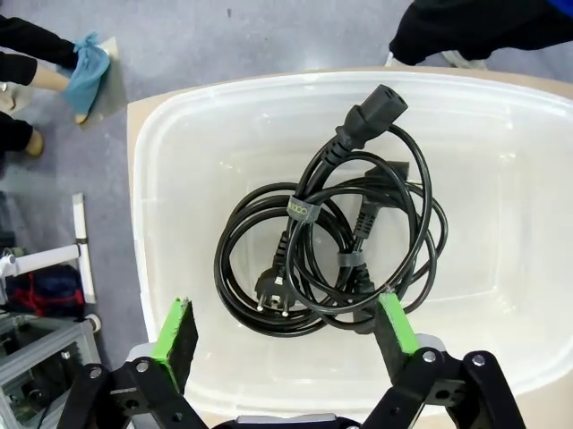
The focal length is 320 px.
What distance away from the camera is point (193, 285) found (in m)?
0.245

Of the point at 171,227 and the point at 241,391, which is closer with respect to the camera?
the point at 171,227

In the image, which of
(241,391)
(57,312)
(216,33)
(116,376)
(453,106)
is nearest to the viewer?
(116,376)

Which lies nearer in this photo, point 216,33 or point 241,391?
point 241,391

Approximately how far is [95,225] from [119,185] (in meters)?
0.230

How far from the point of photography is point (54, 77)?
96.7 centimetres

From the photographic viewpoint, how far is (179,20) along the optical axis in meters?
1.166

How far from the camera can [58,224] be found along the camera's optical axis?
1.331 m

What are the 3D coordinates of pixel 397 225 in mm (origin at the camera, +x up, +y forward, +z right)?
(-3, 275, 100)

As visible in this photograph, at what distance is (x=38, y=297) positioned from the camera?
1191 mm

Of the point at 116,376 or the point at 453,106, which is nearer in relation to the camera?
the point at 116,376

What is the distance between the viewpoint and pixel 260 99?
0.185m

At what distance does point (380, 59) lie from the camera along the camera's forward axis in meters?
1.058

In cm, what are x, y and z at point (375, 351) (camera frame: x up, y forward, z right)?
(-12.9, 29.8, 9.1)

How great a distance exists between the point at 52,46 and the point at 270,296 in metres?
1.368

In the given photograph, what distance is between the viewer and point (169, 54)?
1185 millimetres

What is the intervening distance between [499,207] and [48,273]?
5.326 feet

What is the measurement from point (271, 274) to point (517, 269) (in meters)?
0.238

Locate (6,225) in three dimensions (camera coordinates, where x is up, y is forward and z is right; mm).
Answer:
(-20, 1393, -1621)

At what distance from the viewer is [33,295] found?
1185 mm

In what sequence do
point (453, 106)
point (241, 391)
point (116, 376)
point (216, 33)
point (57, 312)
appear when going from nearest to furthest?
point (116, 376)
point (453, 106)
point (241, 391)
point (216, 33)
point (57, 312)

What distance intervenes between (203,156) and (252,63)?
1.051 meters
